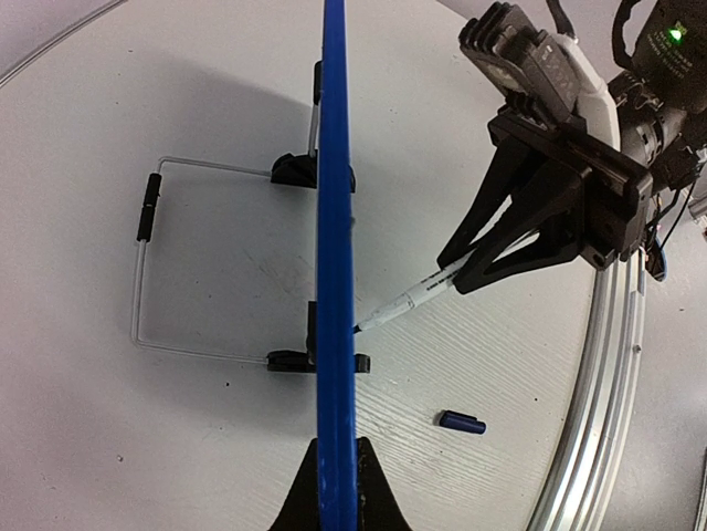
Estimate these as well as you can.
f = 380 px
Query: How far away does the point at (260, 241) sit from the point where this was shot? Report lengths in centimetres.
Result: 29.4 centimetres
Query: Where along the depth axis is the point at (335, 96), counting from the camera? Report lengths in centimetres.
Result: 7.4 centimetres
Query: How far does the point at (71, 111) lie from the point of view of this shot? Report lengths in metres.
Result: 0.285 metres
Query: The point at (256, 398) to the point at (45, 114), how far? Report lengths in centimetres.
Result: 34.0 centimetres
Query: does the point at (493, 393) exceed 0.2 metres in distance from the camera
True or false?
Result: true
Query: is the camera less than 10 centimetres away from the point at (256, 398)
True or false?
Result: false
